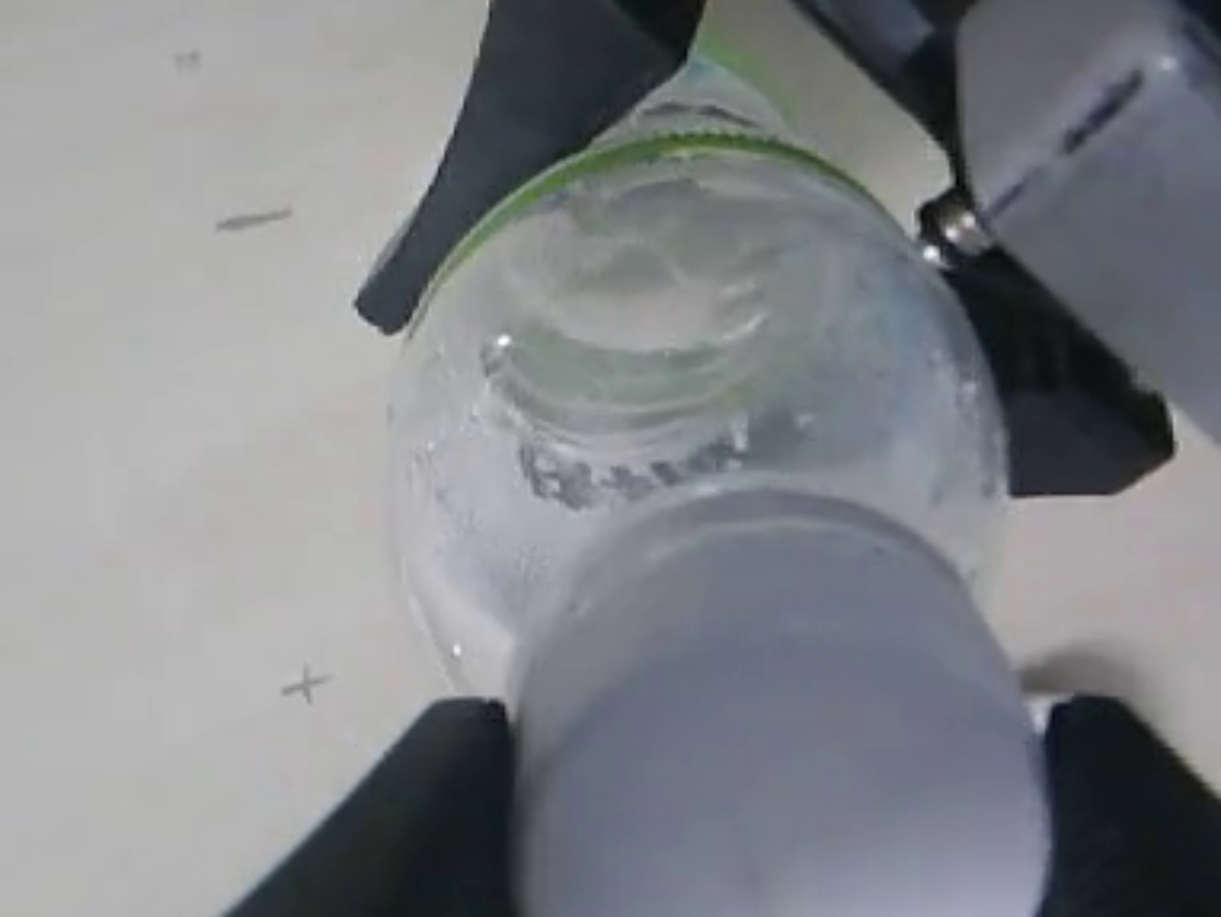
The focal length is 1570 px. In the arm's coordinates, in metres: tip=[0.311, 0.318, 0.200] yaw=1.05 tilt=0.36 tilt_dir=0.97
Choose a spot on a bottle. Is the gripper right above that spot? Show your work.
Bottle: pixel (698, 471)
Where the gripper would land: (366, 149)
Gap right in the picture ≈ 0.003 m
Gap up in the picture ≈ 0.017 m, ignoring height (the point only appears below the landing spot because of the viewpoint)
Picture right, in the arm's axes = (cos(yaw), sin(yaw)) = (cos(1.05), sin(1.05)) = (0.498, 0.867)
Picture up, in the arm's axes = (-sin(yaw), cos(yaw)) = (-0.867, 0.498)
Move = gap right × picture right + gap up × picture up = 0.003 × (0.498, 0.867) + 0.017 × (-0.867, 0.498) = (-0.013, 0.011) m
Target = tip + move = (0.311, 0.318) + (-0.013, 0.011) = (0.298, 0.329) m
Length of the move = √((-0.013)² + 0.011²) = 0.017 m
Lined up (within 0.02 m)? 0.017 < 0.02, so yes
